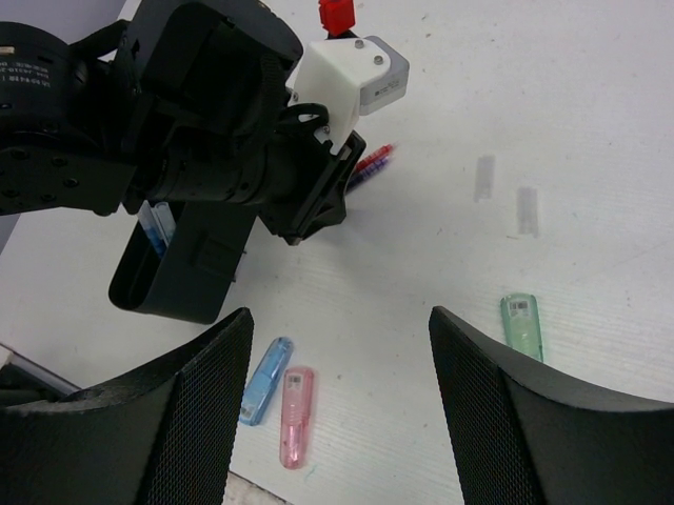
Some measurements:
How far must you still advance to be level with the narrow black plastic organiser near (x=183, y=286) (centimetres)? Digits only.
14.4

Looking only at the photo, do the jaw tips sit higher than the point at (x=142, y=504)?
yes

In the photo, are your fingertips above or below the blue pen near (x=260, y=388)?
above

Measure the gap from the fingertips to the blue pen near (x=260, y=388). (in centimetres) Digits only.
26.8

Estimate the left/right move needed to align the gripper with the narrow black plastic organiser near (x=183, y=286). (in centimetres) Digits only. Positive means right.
-15.0

